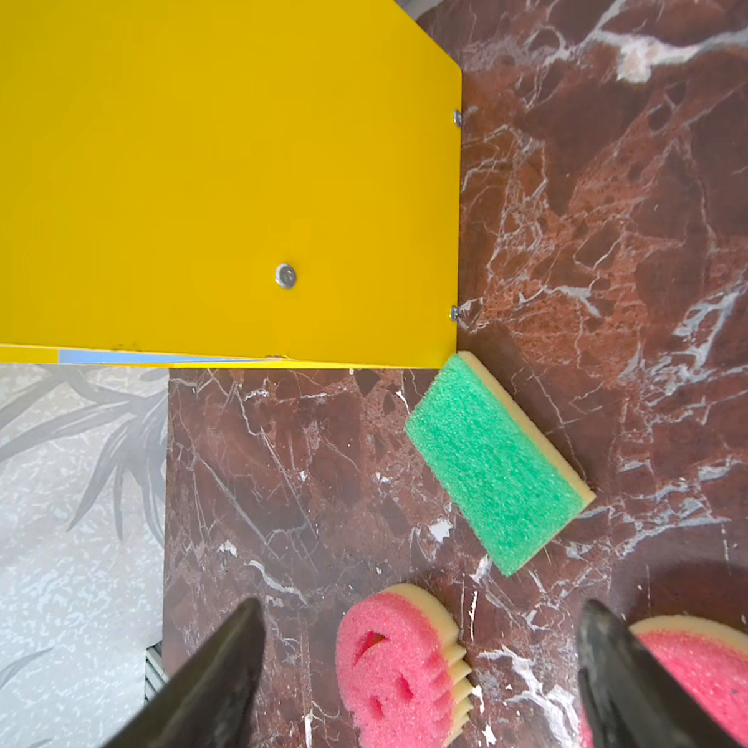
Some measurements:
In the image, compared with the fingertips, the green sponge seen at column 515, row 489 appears higher.
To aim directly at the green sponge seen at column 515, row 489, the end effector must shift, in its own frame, down.
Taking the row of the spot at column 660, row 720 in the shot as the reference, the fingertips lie above it.
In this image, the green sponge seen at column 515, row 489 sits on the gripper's right.
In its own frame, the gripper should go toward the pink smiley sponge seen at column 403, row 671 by 0.5 centimeters left and 20.1 centimeters down.
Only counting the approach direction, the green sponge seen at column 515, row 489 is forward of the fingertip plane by 13.0 centimeters.
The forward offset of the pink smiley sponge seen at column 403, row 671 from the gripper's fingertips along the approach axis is 10.5 centimeters.
